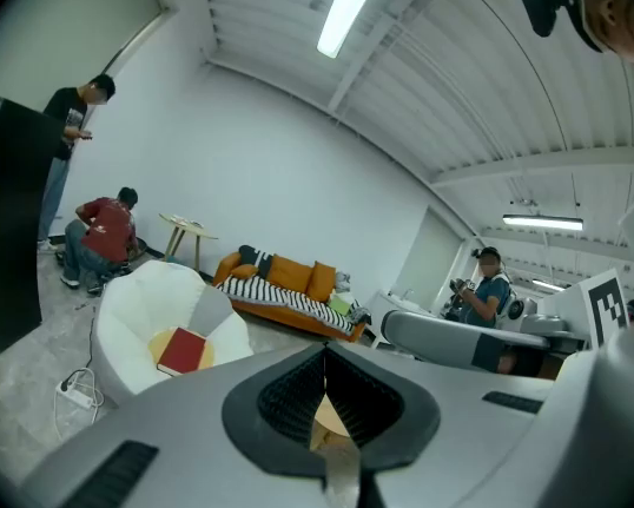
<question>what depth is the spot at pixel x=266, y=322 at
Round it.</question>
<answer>191 cm</answer>
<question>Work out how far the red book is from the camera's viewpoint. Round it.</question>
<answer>71 cm</answer>
